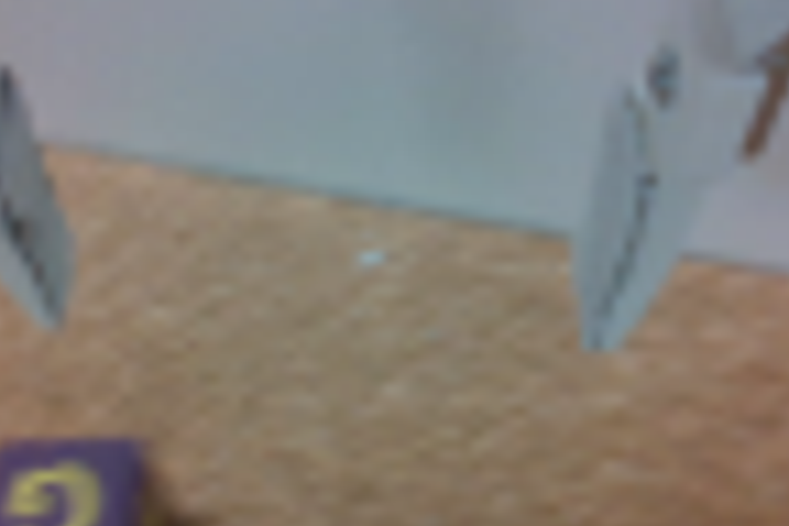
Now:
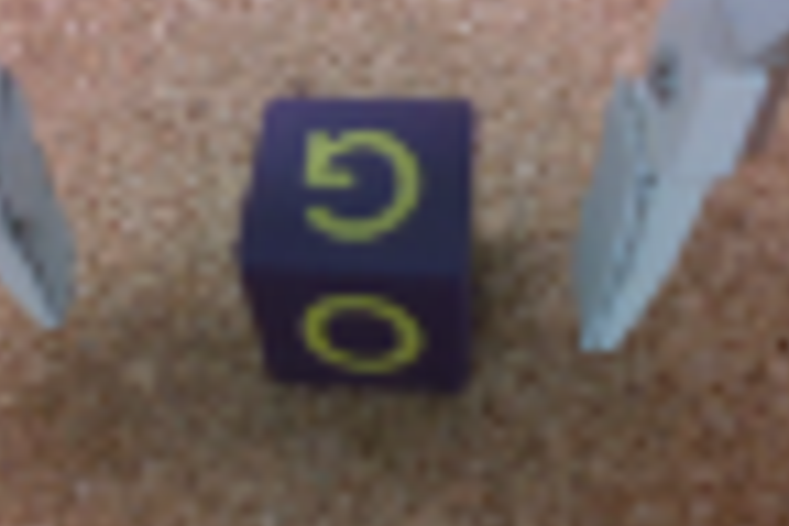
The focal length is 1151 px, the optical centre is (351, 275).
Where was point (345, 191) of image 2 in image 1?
[44, 513]
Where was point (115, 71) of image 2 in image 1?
out of view
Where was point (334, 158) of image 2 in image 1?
[39, 487]
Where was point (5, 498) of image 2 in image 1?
out of view
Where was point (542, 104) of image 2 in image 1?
[241, 400]
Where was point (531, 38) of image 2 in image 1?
[238, 345]
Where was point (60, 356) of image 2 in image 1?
out of view
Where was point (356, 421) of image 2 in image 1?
out of view
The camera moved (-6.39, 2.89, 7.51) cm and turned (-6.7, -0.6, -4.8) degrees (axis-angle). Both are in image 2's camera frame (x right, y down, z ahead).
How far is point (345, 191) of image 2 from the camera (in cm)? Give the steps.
Match in image 1: (44, 513)
Lens distortion: small
Without the rotation = (44, 513) rotated by (6.7, 0.6, 4.8) degrees = (49, 350)
Parallax in x = 49 - 345 = -296 px
Pixels from centre = 49 - 351 = -302 px
Depth = (focal length * move right - pixels from centre * move ahead) / parallax = (1151 * (-6.39) - (-302) * 7.51) / (-296) = (-7354.89 - (-2268.02)) / (-296) = -5086.87 / (-296) = 17.2 cm
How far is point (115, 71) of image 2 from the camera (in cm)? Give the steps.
Match in image 1: out of view, so can't triangulate
Estimated depth ~ 24.0 cm
